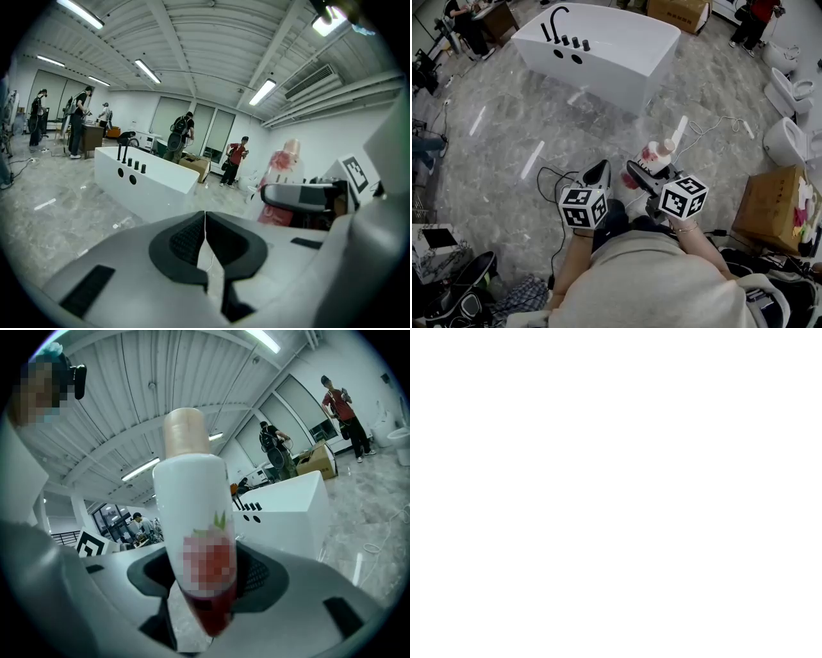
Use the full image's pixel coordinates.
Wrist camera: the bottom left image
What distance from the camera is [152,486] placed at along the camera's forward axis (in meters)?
4.746

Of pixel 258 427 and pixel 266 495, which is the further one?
pixel 258 427

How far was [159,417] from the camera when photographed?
163.4 centimetres

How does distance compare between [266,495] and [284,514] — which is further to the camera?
[266,495]

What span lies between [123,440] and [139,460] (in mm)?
1119

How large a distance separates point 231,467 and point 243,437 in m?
1.881

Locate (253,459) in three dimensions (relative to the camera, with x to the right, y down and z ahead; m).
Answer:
(2.210, -1.613, 4.163)

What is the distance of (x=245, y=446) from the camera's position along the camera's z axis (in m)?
4.112

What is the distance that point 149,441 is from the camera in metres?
2.115

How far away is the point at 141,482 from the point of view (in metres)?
3.681

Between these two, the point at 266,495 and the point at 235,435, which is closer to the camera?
the point at 266,495

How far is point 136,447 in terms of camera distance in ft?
6.521

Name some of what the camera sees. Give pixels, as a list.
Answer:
- bottle (196, 502)

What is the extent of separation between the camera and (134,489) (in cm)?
374.5

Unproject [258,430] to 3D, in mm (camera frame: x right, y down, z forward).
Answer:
(2070, -2509, 3182)

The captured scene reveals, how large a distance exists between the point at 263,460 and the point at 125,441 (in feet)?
15.391

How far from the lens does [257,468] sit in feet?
11.733

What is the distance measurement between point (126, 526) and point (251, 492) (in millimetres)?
8676
